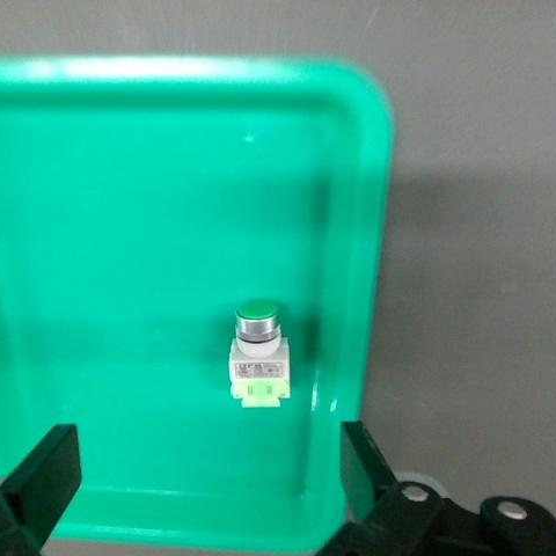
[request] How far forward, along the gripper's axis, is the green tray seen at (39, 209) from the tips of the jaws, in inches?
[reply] 4.7 in in the pointing direction.
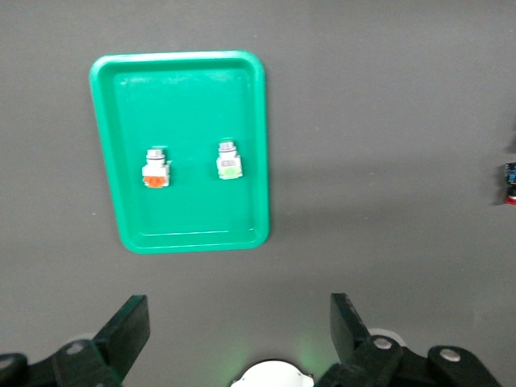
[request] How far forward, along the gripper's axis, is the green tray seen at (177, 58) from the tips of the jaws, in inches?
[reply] 13.1 in in the pointing direction.
